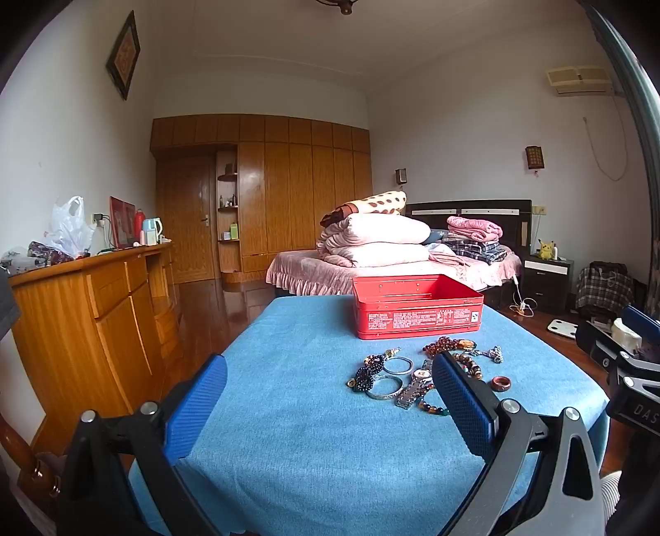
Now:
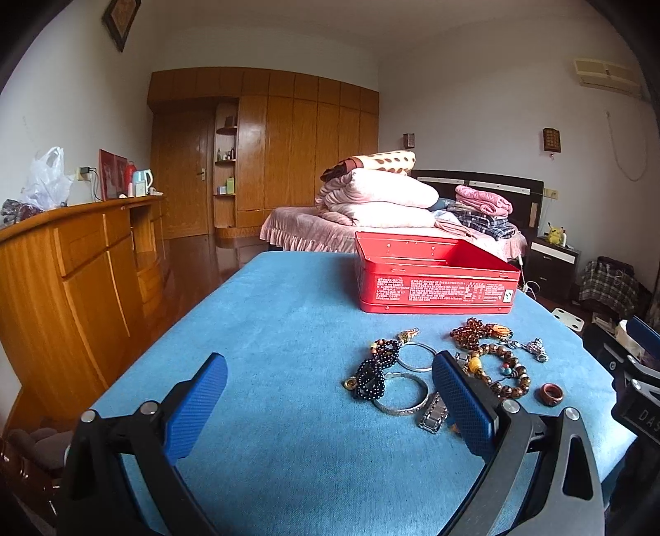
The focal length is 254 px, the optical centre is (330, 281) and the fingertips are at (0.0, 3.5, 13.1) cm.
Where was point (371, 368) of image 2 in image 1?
[364, 373]
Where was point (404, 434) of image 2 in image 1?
[386, 409]
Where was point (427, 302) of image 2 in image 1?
[408, 328]
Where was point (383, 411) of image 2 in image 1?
[372, 398]
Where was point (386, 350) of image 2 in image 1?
[375, 362]
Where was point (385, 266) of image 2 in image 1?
[373, 305]
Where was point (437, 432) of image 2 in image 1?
[408, 408]
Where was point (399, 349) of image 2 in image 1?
[384, 361]
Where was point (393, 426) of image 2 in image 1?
[379, 406]
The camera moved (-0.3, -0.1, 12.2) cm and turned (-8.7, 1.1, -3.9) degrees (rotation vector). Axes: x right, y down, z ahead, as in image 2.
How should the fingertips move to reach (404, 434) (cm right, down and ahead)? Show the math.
In image 1: (386, 409)
Lens distortion: large, but it mostly cancels out here
Corrected for the turn = (386, 409) rotated by (8.7, -1.1, 3.9) degrees = (371, 366)
Disparity in y = 366 − 434 = -68 px
Pixels from centre = 366 − 281 = 85 px
Depth = (focal length × move down − pixels from centre × move ahead) / disparity = (254 × (-0.1) − 85 × 12.2) / (-68) = (-25.4 − 1037) / (-68) = -1062.4 / (-68) = 15.6 cm
Right of the camera ≈ 5.5 cm
Down from the camera ≈ 11.3 cm
Offset = (right, down, depth) − fingertips = (5.5, 11.3, 15.6) − (0.0, 3.5, 13.1) = (5.5, 7.8, 2.5) cm
Is that point where the fingertips would close? no
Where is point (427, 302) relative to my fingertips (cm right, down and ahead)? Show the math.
In image 1: (408, 328)
Lens distortion: small
Corrected for the turn = (408, 328) rotated by (8.7, -1.1, 3.9) degrees = (399, 294)
Disparity in x = 399 − 427 = -28 px
Pixels from centre = 399 − 330 = 69 px
Depth = (focal length × move right − pixels from centre × move ahead) / disparity = (254 × (-0.3) − 69 × 12.2) / (-28) = (-76.2 − 841.8) / (-28) = -918 / (-28) = 32.8 cm
Right of the camera ≈ 13.3 cm
Down from the camera ≈ 2.9 cm
Offset = (right, down, depth) − fingertips = (13.3, 2.9, 32.8) − (0.0, 3.5, 13.1) = (13.3, -0.6, 19.7) cm
Is that point where the fingertips would close? no
